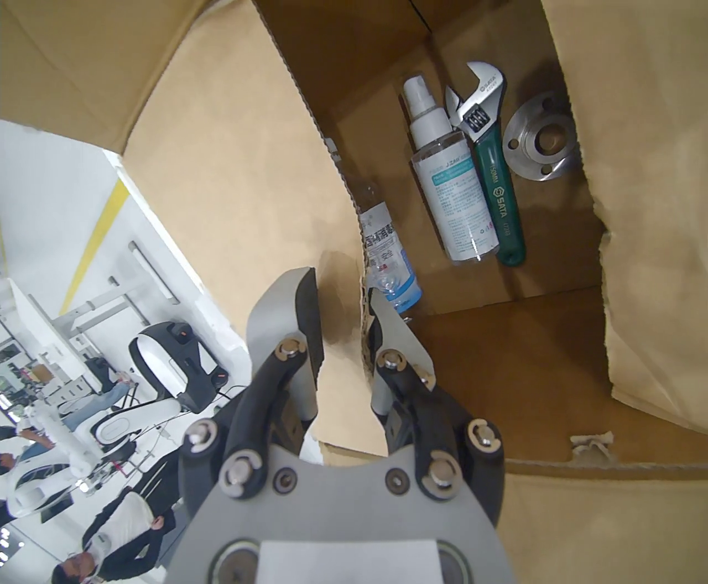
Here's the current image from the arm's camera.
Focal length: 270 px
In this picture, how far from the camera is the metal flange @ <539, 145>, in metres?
0.166
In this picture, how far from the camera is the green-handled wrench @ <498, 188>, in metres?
0.193
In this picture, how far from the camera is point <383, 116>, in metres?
0.205
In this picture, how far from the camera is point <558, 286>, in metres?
0.208
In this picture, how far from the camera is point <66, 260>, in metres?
2.254
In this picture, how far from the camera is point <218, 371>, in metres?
1.893
